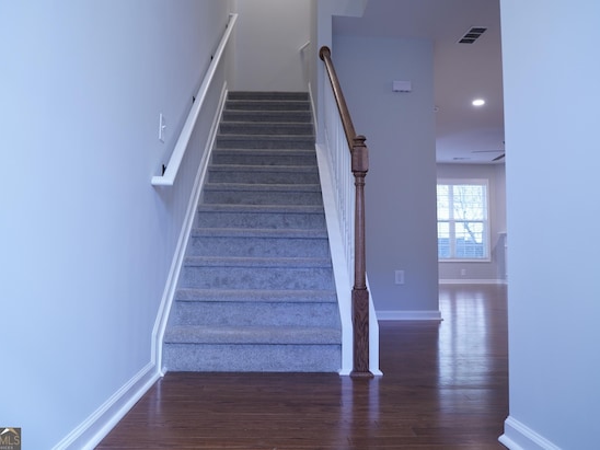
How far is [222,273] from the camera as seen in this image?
268 cm

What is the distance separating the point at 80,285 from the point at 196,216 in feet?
5.66

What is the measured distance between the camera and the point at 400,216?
13.0ft

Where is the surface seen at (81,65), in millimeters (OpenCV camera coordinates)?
(-663, -485, 1327)

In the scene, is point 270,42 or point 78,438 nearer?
point 78,438

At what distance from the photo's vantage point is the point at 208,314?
2.45m

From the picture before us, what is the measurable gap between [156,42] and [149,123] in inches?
17.4

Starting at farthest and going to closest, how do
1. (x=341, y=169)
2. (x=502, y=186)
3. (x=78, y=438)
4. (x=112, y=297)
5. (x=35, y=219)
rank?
(x=502, y=186) → (x=341, y=169) → (x=112, y=297) → (x=78, y=438) → (x=35, y=219)

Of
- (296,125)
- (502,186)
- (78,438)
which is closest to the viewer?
(78,438)

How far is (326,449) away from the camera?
1.42 meters

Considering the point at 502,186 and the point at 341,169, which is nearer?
the point at 341,169

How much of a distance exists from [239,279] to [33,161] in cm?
167

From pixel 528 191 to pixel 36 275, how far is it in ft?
4.70

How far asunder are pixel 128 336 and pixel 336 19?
10.2 feet

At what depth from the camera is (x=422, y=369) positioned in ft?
7.68

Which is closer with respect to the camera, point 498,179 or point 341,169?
point 341,169

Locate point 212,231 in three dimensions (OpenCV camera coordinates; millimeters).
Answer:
(-577, 44, 2893)

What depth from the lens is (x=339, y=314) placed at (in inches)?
92.3

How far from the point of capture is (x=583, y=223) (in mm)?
1118

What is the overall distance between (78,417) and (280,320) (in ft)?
4.14

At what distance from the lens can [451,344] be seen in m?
2.97

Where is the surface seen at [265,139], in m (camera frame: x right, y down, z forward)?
(-0.32, -0.78, 3.99)

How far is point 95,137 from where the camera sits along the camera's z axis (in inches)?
56.7
